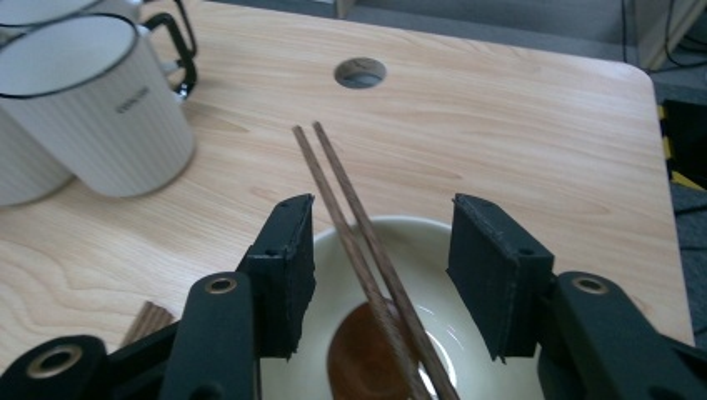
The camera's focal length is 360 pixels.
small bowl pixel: (466, 350)
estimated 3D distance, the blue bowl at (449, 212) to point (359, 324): not in frame
